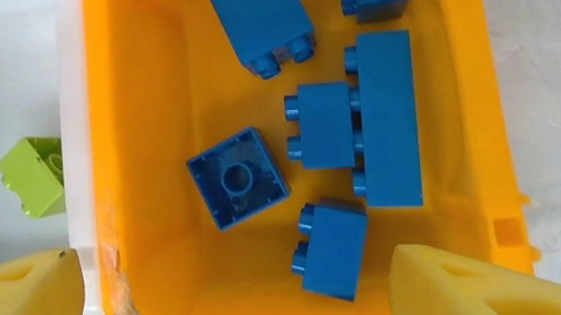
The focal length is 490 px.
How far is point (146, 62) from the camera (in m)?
0.18
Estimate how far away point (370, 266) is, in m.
0.20
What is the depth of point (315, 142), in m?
0.18
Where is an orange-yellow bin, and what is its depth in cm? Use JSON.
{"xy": [211, 300], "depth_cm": 20.0}
